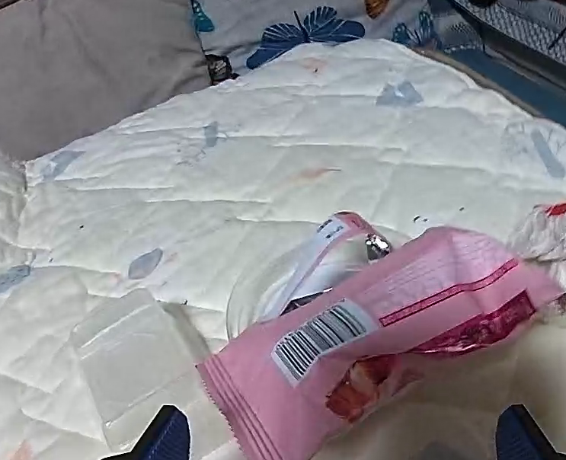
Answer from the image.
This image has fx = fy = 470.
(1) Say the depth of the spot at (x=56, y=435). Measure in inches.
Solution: 7.2 inches.
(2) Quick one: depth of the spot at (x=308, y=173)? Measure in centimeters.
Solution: 29.1 centimeters.
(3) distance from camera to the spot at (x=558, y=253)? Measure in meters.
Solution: 0.160 meters.
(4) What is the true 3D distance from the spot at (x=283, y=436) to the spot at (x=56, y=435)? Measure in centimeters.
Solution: 13.2 centimeters.
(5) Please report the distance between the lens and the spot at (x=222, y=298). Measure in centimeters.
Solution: 22.6 centimeters.
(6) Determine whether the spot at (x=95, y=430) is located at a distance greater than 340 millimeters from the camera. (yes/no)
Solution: No.
